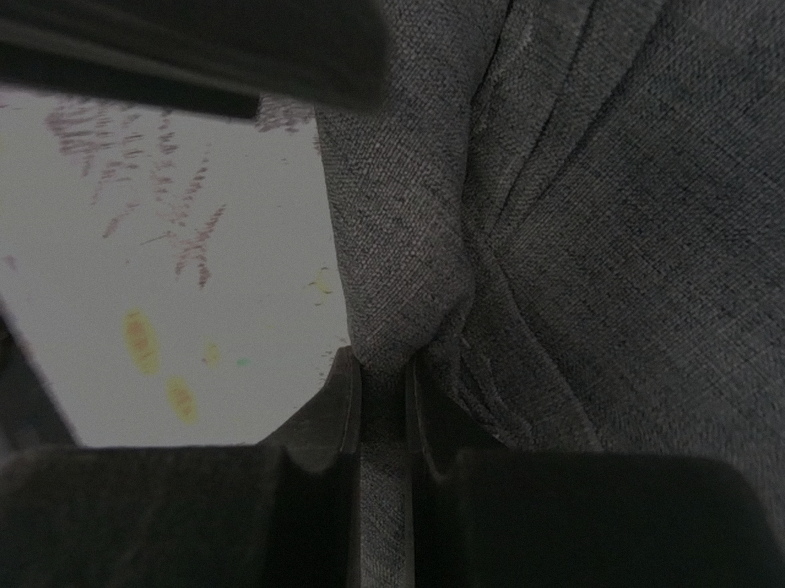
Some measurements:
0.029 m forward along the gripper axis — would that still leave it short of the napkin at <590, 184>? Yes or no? no
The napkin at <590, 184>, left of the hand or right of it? right
